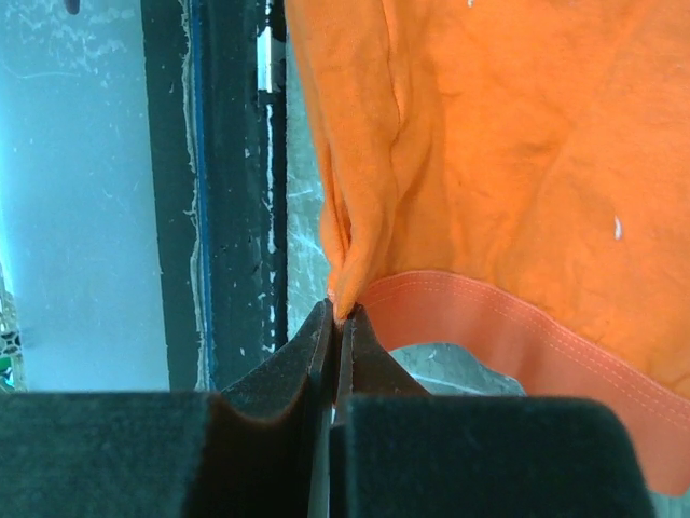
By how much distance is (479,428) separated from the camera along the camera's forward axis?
0.104 ft

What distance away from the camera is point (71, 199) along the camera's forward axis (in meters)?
0.42

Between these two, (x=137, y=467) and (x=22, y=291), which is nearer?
(x=137, y=467)

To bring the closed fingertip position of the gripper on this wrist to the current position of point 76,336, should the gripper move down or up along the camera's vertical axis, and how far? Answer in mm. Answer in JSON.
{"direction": "down", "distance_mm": 59}

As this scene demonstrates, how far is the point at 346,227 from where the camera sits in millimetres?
147

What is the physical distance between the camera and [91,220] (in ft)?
1.31

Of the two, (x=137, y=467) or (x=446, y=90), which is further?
(x=446, y=90)

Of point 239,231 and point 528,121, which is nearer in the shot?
point 528,121

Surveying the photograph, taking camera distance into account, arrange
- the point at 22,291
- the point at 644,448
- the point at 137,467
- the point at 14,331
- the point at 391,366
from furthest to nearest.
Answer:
1. the point at 14,331
2. the point at 22,291
3. the point at 644,448
4. the point at 391,366
5. the point at 137,467

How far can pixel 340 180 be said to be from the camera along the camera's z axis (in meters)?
0.14

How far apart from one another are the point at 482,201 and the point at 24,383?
27.82 inches

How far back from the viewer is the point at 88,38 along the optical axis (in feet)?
1.14

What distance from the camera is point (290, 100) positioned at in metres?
0.23

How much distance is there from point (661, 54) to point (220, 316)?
0.838 feet

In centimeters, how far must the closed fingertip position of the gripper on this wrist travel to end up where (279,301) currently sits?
11.4

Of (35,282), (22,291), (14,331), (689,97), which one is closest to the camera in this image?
(689,97)

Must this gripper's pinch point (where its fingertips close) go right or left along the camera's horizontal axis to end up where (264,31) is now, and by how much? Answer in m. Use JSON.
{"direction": "left", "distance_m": 0.038}

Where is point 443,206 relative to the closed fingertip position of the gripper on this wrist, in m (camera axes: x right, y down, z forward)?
(0.035, -0.036, 0.009)

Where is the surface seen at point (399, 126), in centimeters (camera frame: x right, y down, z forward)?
(1.8, -4.2, 15.0)

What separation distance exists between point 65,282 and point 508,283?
1.494ft

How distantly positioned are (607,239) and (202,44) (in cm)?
23.4

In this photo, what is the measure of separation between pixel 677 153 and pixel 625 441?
0.381 ft

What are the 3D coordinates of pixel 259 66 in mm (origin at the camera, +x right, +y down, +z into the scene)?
(-43, -98, 238)

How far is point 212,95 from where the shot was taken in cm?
26.5

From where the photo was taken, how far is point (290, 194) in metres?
0.24

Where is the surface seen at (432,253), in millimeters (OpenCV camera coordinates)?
(30, -2, 161)

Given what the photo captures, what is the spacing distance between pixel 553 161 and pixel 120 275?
34.1cm
